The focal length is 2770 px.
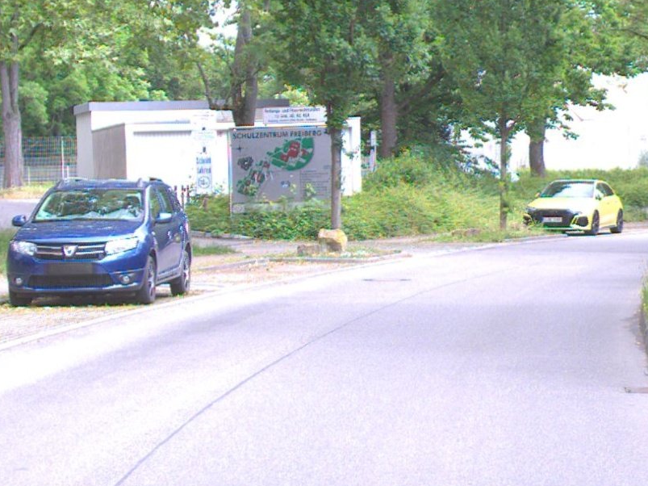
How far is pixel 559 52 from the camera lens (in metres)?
65.7

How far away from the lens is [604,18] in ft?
261

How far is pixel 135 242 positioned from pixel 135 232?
0.16m

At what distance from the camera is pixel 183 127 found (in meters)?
77.2

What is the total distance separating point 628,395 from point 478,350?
5.47 meters

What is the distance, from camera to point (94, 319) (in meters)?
29.6

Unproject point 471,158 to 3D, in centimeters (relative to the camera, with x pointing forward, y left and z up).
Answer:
(7869, -421, 238)

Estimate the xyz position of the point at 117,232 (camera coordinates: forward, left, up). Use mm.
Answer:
(32805, 2446, 116)

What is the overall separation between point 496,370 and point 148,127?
54.9m

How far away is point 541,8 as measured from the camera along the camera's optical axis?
65381 millimetres

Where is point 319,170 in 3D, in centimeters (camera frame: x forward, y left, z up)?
(6532, 10, 170)

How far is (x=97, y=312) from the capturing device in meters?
31.5

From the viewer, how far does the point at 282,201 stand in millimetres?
65527

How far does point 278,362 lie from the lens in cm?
2353

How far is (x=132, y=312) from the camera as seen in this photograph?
31.1 metres

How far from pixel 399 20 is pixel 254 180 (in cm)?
2702
